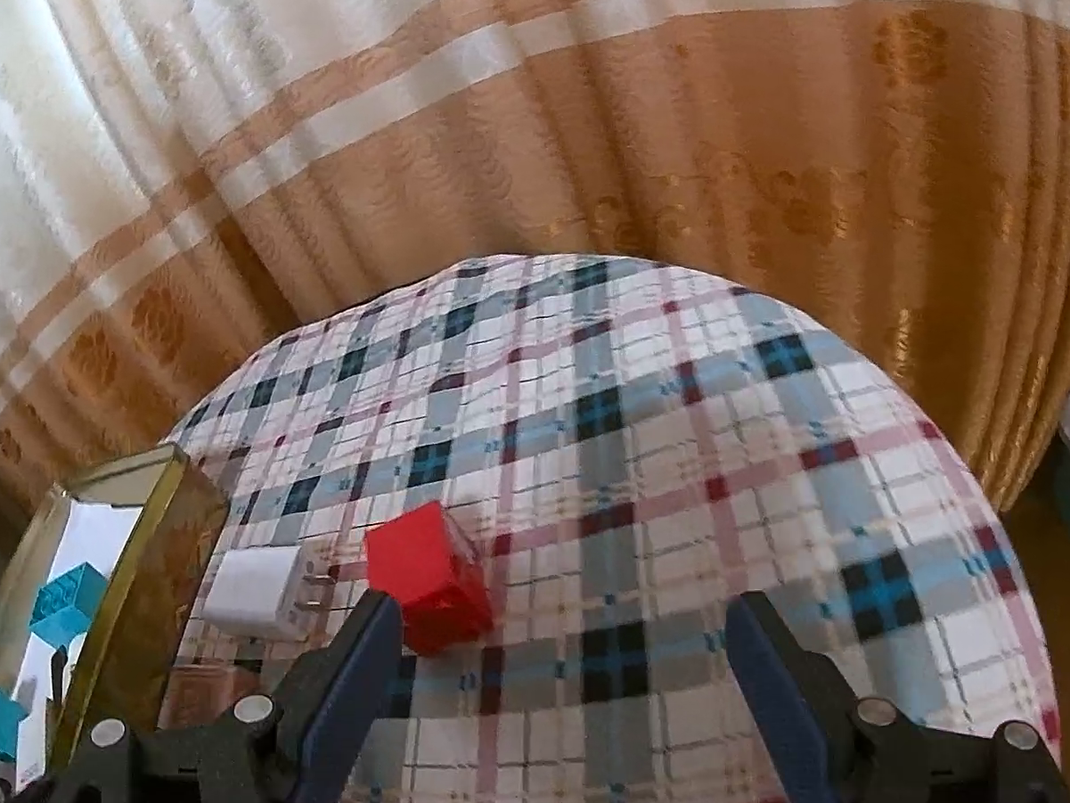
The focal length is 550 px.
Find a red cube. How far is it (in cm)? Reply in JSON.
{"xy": [436, 580], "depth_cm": 16.4}
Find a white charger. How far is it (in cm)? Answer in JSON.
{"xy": [259, 585], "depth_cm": 20.1}
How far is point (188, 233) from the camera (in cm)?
37.7
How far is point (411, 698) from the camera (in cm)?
17.2
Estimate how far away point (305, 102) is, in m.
0.304
